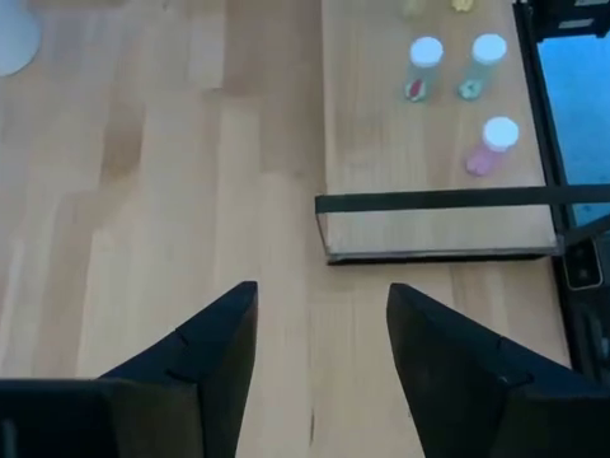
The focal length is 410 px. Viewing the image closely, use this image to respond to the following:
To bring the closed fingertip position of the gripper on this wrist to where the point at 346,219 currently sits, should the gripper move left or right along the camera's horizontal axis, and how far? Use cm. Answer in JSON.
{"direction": "right", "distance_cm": 3.2}

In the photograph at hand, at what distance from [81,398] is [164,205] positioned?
1.441ft

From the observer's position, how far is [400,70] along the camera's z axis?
1.391 ft

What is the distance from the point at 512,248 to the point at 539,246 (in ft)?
0.071

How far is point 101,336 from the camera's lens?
1.349ft

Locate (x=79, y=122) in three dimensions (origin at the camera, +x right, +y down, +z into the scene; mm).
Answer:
(-277, -130, 491)

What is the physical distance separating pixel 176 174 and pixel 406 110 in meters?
0.256

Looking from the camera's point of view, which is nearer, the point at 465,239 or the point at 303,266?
the point at 465,239

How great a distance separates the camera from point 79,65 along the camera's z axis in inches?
20.32

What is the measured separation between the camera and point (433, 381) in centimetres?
8.0

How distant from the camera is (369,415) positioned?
37.3 centimetres

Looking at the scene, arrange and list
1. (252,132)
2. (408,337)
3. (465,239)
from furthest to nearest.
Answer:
(252,132)
(465,239)
(408,337)

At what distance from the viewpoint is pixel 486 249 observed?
36.6 centimetres

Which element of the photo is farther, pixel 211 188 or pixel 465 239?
pixel 211 188

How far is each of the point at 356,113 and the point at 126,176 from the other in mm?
267

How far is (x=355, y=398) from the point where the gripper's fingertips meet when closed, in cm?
30.3

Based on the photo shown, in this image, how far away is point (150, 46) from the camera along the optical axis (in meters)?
0.516

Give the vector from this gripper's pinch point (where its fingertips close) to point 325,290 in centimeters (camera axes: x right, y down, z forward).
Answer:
(1.5, 4.1, 30.0)

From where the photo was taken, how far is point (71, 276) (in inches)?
17.04

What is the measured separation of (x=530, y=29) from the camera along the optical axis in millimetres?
441

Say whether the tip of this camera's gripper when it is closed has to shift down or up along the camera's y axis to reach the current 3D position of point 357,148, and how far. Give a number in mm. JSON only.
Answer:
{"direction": "up", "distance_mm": 98}

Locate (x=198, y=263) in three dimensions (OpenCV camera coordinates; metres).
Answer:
(-0.112, 0.037, 0.427)

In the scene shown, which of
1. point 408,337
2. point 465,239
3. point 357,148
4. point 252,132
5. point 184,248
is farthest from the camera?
point 252,132

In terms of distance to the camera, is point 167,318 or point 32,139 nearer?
point 167,318

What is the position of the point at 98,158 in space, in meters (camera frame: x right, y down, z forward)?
(-0.244, -0.083, 0.473)

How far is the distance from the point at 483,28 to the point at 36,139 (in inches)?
20.70

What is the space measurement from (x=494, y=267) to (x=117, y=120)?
0.451 meters
